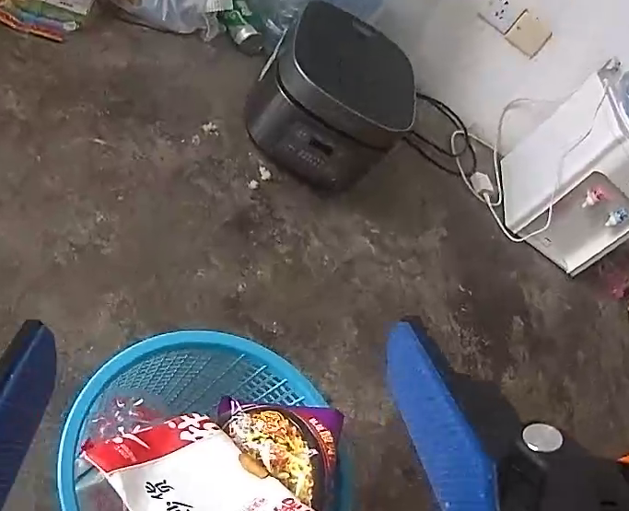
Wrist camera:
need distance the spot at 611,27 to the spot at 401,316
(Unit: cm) about 84.8 cm
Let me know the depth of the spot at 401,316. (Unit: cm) about 93.3 cm
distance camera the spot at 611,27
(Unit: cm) about 111.5 cm
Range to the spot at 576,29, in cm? about 114.8 cm
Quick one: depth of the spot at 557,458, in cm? about 8.0 cm
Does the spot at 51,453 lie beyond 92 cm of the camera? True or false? false
